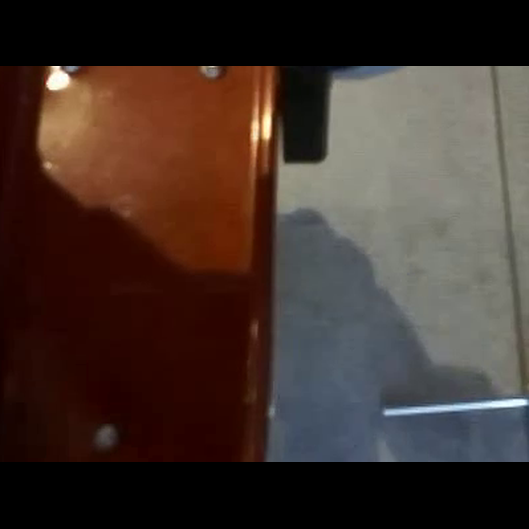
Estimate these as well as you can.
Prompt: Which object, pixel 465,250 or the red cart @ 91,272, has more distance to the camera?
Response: pixel 465,250

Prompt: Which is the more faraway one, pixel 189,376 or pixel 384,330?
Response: pixel 384,330

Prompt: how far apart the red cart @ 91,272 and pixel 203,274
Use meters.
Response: 0.016

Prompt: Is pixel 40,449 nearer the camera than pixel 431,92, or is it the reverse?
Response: pixel 40,449

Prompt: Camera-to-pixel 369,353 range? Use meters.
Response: 0.208

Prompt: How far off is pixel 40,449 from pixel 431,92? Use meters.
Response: 0.134

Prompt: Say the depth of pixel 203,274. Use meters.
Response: 0.142

